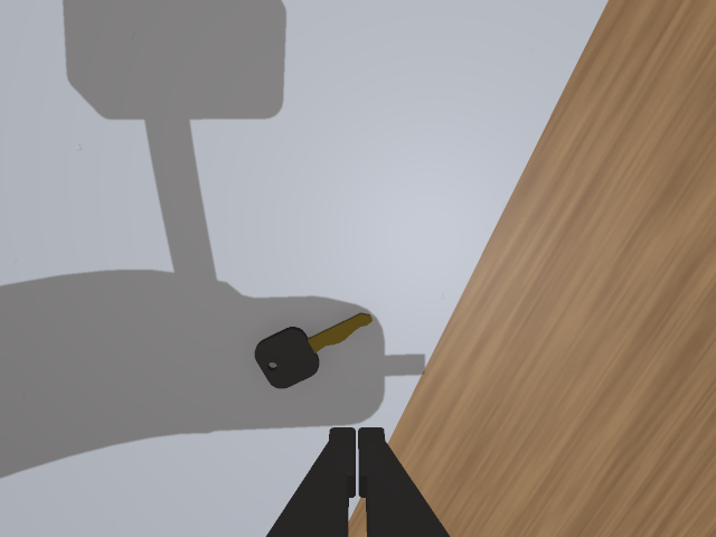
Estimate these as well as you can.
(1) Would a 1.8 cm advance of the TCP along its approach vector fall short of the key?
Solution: yep
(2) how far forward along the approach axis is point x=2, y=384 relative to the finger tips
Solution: 3.2 cm
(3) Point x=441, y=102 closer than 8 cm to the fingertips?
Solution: nope
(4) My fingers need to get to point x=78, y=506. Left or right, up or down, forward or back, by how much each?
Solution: 12.7 cm left, 5.9 cm down, 2.9 cm forward
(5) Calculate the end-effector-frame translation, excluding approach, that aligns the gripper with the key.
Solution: 2.4 cm left, 1.6 cm up
